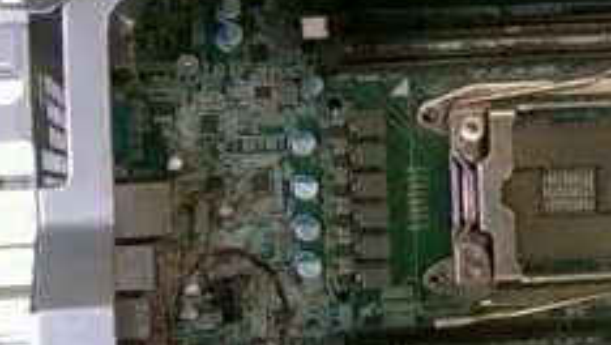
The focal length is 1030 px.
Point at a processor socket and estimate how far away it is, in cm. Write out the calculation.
Location: (570, 168)
Opposite edges: (560, 83), (573, 284)
Size in pixels = √((573 - 560)² + (284 - 83)²) = 201 px
Real size ≈ 6.9 cm
Depth = focal length · real size / size in pixels = 1030 · 6.9 / 201 = 35.4 cm
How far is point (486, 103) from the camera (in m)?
0.349
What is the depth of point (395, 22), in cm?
34.9
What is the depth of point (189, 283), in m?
0.347
